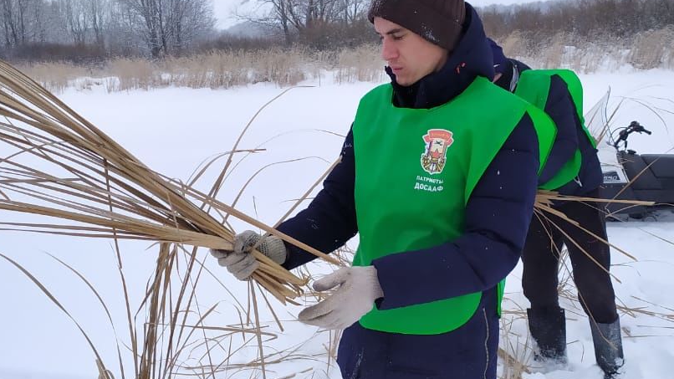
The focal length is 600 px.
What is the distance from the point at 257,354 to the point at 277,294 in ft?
5.24

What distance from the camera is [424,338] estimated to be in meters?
1.13

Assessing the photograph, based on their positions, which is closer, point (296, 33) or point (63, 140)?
point (63, 140)

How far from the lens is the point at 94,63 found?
19874mm

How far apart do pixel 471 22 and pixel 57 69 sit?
1617 centimetres

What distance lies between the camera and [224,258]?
1170mm

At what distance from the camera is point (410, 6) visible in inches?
43.5

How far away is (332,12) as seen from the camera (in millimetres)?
26177

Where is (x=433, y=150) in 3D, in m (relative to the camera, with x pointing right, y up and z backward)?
(0.17, 0.07, -1.07)

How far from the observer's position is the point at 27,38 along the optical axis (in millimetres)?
34871

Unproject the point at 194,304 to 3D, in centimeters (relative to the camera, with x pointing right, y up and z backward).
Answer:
(-70, -57, -301)

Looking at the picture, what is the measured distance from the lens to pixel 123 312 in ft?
9.46

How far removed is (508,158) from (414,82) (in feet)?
0.78

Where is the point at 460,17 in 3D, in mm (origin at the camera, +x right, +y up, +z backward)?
(236, 327, -1151)

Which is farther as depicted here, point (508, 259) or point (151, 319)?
point (151, 319)

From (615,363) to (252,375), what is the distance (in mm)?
1477

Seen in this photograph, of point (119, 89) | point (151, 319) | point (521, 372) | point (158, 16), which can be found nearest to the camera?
point (151, 319)

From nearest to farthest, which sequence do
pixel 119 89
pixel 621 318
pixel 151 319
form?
pixel 151 319 < pixel 621 318 < pixel 119 89

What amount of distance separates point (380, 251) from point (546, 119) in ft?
1.33

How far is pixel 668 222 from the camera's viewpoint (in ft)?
15.1

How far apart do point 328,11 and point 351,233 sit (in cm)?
2613

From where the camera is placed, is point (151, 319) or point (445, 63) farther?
point (151, 319)

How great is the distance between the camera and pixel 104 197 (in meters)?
1.12
